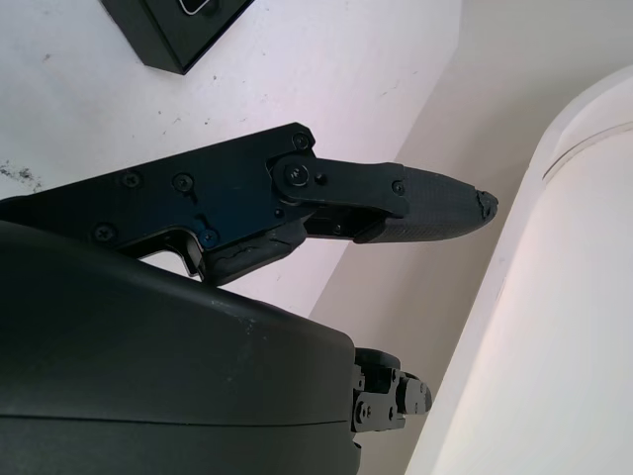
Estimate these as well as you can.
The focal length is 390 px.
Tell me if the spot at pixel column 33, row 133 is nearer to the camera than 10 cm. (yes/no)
no
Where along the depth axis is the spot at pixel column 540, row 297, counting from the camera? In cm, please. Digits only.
59.9
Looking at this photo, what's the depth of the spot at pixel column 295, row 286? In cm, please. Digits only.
55.9
